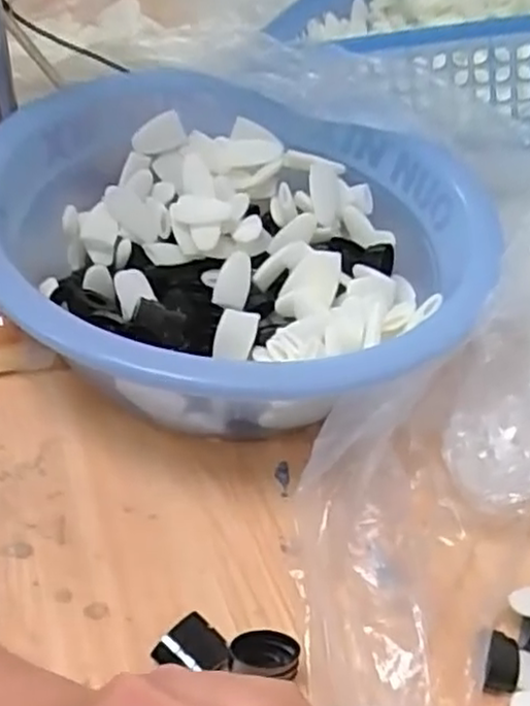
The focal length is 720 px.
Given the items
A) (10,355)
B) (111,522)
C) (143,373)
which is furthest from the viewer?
(10,355)

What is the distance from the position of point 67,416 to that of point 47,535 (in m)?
0.098

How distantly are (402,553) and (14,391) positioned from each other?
0.924ft

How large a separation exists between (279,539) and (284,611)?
5.0 centimetres

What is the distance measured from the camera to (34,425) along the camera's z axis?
47.8cm

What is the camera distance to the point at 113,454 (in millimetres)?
469

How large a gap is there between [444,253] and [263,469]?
209 mm

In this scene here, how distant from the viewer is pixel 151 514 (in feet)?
1.419

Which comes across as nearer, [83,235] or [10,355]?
[10,355]

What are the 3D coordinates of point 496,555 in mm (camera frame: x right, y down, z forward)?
(140, 122, 426)

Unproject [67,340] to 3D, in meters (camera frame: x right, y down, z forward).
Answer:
(-0.103, -0.006, 0.379)

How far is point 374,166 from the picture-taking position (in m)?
0.626

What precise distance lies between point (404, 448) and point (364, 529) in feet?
0.190

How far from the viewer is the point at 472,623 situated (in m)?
0.388

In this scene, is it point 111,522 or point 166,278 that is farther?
point 166,278

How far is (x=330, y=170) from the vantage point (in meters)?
0.614

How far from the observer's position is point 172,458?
1.538 feet

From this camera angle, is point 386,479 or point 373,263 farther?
point 373,263

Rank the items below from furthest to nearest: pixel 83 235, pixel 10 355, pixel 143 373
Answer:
pixel 83 235 > pixel 10 355 > pixel 143 373

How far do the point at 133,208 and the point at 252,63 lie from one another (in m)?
0.146

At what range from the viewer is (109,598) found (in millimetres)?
388

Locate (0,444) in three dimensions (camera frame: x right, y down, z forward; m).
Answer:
(-0.171, 0.060, 0.462)

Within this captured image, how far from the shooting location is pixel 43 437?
473 mm
